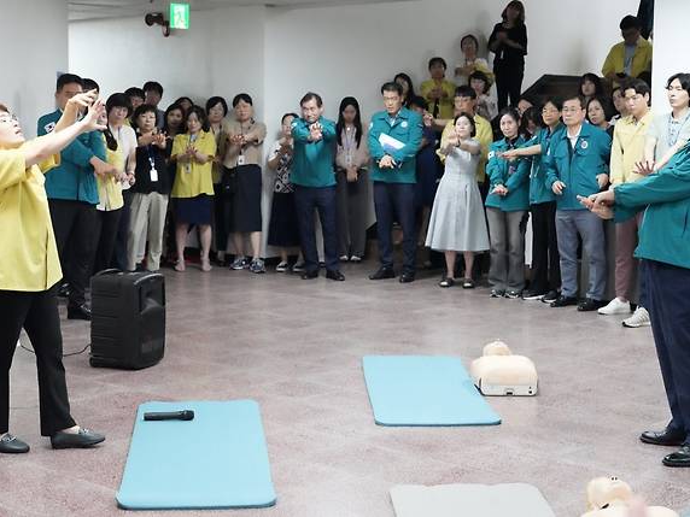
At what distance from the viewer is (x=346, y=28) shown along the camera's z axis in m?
11.4

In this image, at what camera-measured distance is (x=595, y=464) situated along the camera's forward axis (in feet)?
14.4

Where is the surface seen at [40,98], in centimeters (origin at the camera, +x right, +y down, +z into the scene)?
(-235, -124, 859)

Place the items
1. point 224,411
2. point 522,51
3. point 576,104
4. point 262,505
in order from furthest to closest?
point 522,51 > point 576,104 > point 224,411 > point 262,505

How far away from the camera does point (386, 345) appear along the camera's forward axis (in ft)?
22.5

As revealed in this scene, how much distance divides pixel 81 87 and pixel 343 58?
437 cm

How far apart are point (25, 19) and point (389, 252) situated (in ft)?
12.0

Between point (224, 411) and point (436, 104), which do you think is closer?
point (224, 411)

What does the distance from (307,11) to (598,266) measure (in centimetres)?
451

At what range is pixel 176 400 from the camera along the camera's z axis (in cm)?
543

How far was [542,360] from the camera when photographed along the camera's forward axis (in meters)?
6.39

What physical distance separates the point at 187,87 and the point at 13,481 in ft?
26.8

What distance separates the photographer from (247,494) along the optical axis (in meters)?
3.94

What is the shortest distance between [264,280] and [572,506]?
20.7 ft

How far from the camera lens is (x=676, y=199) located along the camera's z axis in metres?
4.27

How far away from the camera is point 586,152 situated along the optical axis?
26.8ft

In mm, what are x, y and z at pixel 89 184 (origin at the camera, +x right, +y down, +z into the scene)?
(-1693, -488, 7388)

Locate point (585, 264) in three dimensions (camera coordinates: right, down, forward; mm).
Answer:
(1911, 48, 8802)

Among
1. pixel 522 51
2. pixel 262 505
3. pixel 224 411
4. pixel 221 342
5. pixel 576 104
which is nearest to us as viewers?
pixel 262 505

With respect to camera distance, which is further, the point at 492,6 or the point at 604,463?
the point at 492,6

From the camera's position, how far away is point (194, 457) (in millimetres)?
4408

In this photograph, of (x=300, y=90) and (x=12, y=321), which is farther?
(x=300, y=90)

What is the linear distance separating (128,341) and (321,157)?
4162mm
